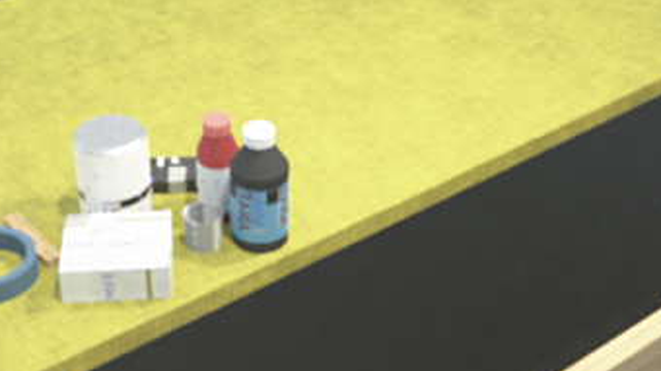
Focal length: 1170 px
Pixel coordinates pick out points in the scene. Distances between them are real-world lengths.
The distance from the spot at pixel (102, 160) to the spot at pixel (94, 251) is 92 mm.
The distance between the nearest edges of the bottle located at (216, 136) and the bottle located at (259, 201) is 9 mm.
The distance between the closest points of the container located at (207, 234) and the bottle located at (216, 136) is 13 mm.
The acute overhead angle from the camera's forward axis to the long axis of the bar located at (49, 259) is 41 degrees.
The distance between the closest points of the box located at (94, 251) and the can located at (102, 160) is 7 mm.
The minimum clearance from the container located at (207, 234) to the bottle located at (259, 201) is 9 mm.
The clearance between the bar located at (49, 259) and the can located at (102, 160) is 45 mm.
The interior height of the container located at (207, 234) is 36 mm.
